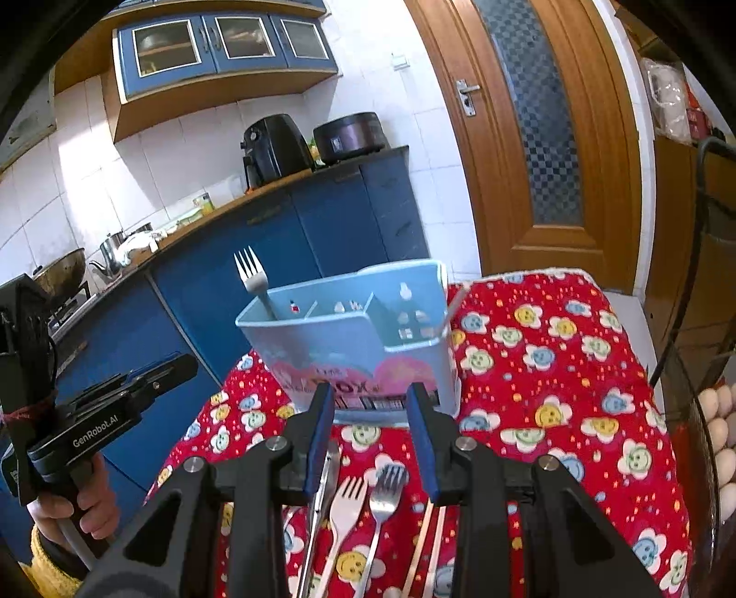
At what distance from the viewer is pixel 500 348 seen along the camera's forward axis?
12.09 inches

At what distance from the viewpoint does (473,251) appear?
140.6cm

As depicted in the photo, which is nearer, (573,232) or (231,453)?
(231,453)

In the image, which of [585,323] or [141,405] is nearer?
[141,405]

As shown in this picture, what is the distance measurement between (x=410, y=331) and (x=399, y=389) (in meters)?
0.060

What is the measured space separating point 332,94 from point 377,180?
0.693 metres

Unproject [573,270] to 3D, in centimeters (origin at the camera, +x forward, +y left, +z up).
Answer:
(36.6, -33.3, 8.0)

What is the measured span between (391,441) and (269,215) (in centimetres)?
69.4

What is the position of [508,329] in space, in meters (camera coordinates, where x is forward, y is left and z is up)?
(0.327, -0.176, -0.012)

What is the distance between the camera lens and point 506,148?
956 mm

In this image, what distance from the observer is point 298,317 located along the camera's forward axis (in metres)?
0.298

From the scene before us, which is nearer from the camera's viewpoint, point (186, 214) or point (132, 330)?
point (132, 330)

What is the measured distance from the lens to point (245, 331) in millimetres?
251

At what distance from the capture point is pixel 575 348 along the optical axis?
0.850 ft

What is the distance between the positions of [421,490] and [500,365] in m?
0.163

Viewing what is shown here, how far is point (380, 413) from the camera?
0.265m

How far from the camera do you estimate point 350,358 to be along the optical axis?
0.729 feet

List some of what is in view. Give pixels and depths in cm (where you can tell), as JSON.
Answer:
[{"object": "light blue utensil holder", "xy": [354, 350], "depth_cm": 21.6}, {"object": "white fork", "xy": [350, 502], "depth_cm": 19.8}, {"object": "metal fork", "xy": [387, 488], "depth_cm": 20.3}, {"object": "black wire rack", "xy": [704, 414]}, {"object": "metal knife", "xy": [324, 483]}, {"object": "red flowered cloth", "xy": [552, 368], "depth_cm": 25.5}]
